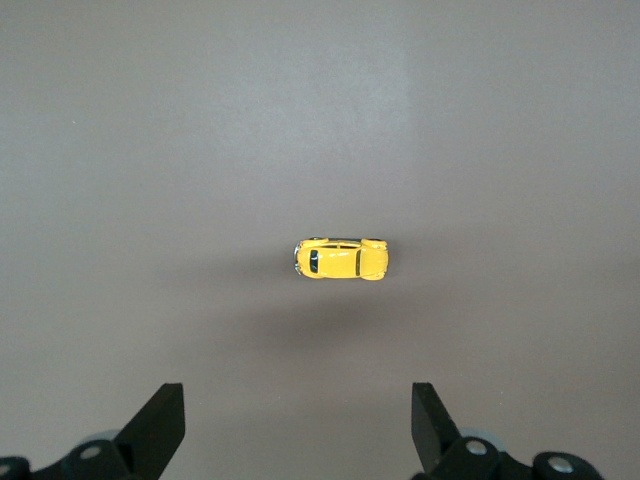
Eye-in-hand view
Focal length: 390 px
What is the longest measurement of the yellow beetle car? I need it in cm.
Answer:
10.6 cm.
